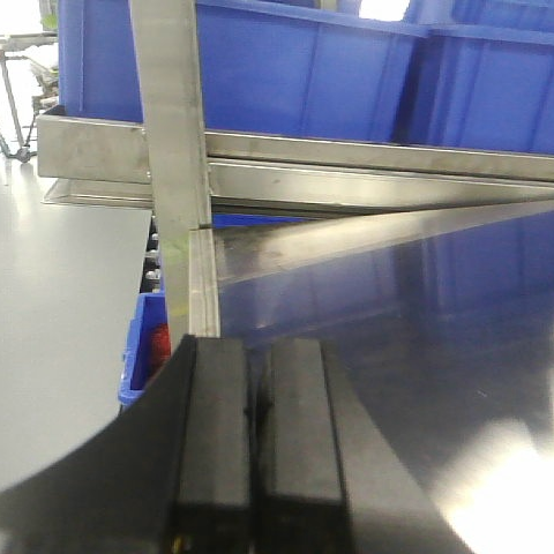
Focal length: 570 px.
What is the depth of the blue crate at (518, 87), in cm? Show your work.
Physical size ≈ 14.3 cm
Opposite edges: (514, 150), (523, 32)
Size in the image = √((523 − 514)² + (150 − 32)²) = 118 px
Distance = focal length × physical size / size in the image = 570 × 14.3 / 118 = 69.1 cm
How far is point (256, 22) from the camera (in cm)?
67.5
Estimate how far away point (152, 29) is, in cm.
54.7
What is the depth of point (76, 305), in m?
2.01
